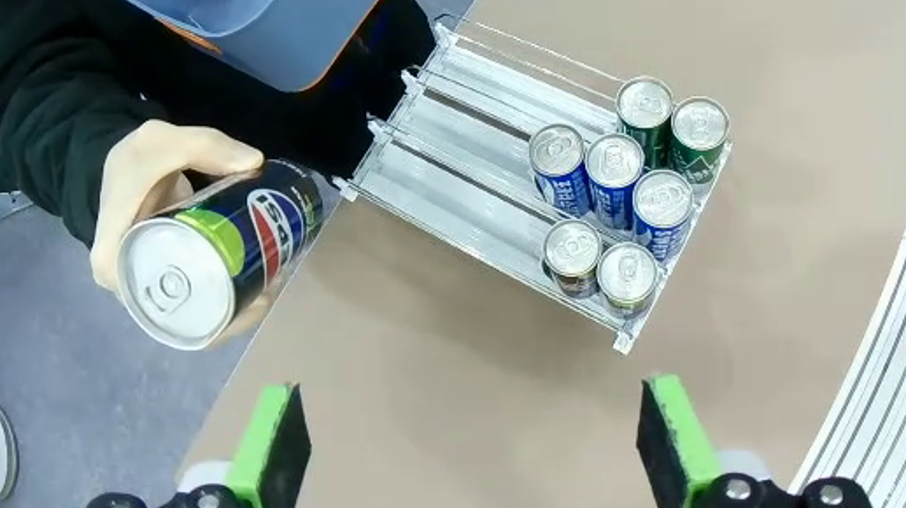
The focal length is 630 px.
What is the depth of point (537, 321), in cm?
64.7
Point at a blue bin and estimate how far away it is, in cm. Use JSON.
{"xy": [283, 23], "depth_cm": 42.0}
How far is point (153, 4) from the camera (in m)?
0.49
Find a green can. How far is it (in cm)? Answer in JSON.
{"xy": [700, 125], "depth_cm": 52.7}
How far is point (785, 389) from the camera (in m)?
0.56
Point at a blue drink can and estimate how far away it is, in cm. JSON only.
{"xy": [614, 163], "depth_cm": 53.3}
